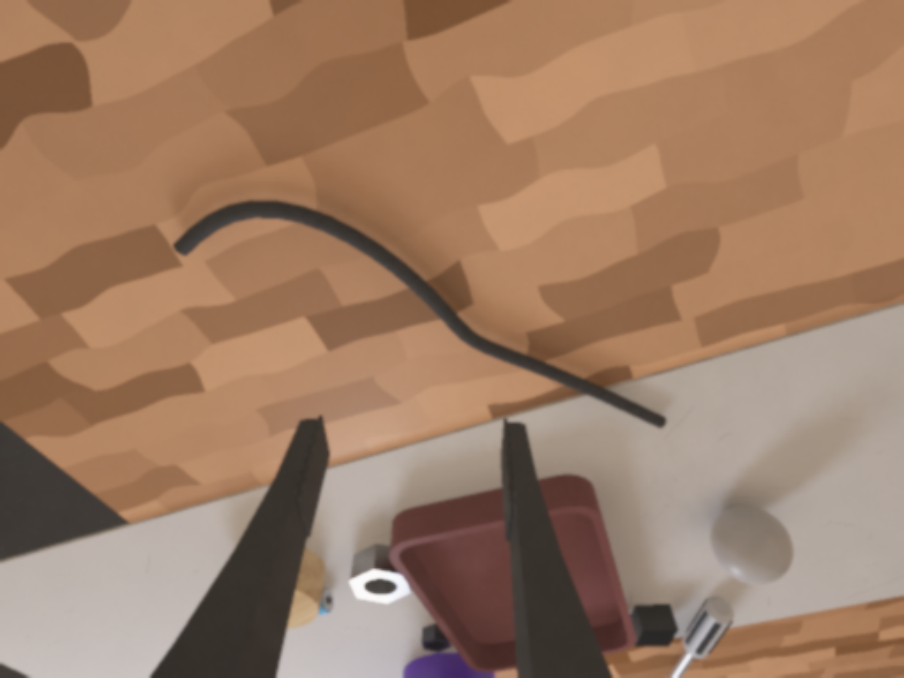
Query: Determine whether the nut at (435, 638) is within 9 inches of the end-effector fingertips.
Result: no
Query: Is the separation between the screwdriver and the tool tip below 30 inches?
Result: yes
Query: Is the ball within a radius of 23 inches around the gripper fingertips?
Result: yes
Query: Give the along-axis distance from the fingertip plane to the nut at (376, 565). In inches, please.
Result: 3.4 inches
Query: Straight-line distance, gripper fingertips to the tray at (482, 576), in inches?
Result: 10.4 inches
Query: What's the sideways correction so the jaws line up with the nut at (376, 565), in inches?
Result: 1.4 inches left
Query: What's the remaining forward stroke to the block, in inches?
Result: 3.7 inches
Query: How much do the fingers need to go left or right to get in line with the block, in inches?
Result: 5.5 inches right
